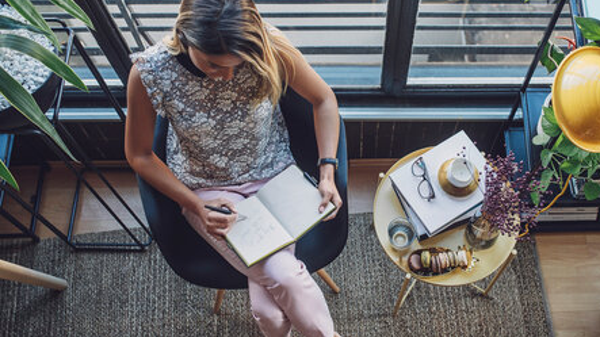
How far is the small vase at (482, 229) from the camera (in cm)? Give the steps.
Edge pixels: (468, 221), (494, 244)
Physical size: about 10.5 cm
Apparent size = sqrt((494 - 468)^2 + (244 - 221)^2) = 35 px
Focal length: about 560 px
Distance = focal length * physical size / apparent size = 560 * 10.5 / 35 = 168.0 cm
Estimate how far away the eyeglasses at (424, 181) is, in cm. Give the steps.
Edge pixels: (416, 159), (429, 201)
Physical size: about 13.9 cm
Apparent size = sqrt((429 - 416)^2 + (201 - 159)^2) = 44 px
Distance = focal length * physical size / apparent size = 560 * 13.9 / 44 = 176.9 cm
